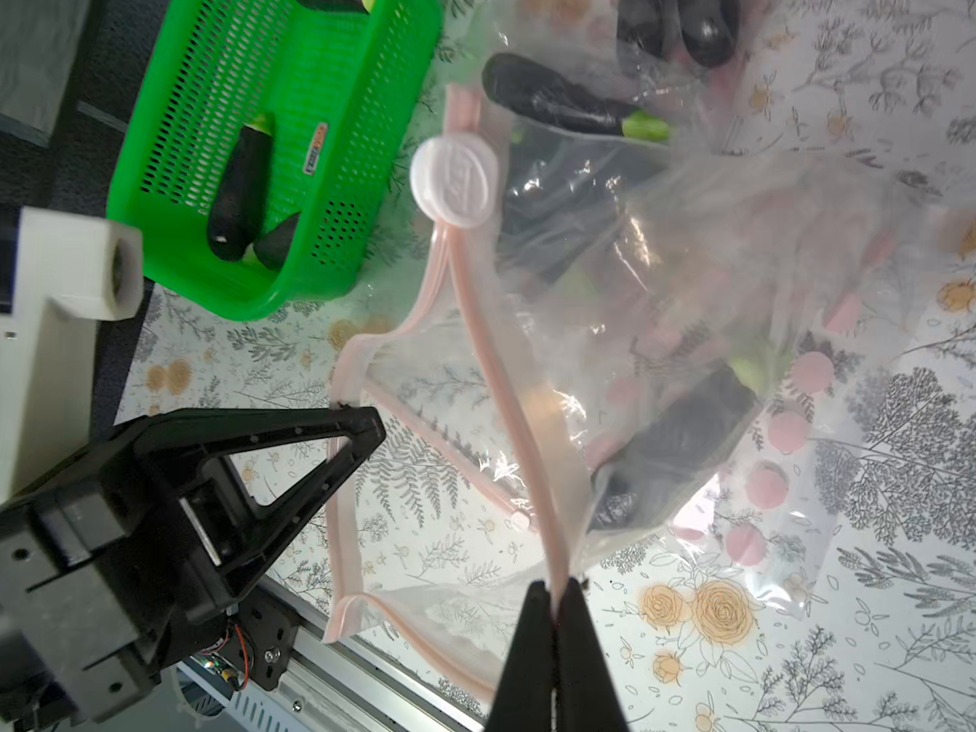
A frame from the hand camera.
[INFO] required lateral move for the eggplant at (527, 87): left
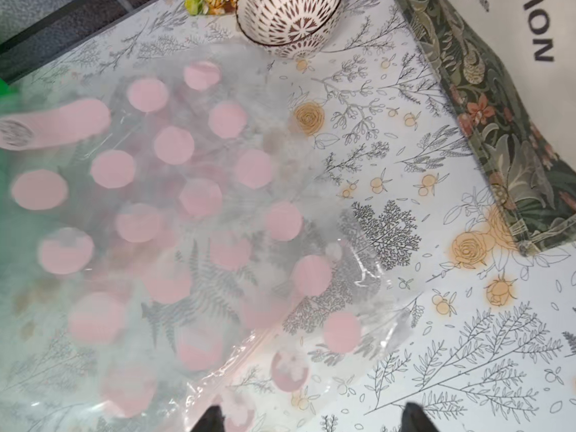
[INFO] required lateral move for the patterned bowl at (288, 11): left
